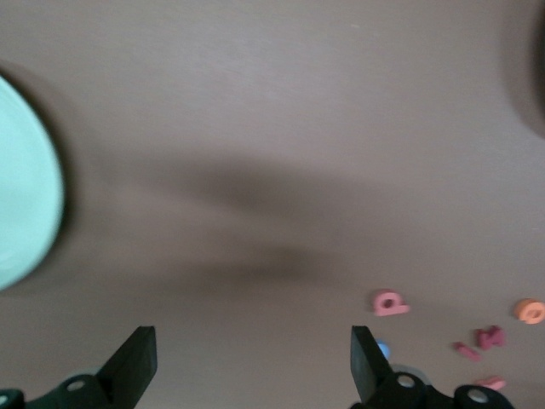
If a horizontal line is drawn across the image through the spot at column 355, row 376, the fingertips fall above it.
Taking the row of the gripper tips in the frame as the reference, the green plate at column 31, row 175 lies above it.
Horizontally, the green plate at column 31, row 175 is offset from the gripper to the left.
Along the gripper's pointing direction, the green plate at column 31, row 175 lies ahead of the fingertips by 10.3 cm.
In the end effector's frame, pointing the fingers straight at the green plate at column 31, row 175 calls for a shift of 18.4 cm to the left and 8.0 cm up.
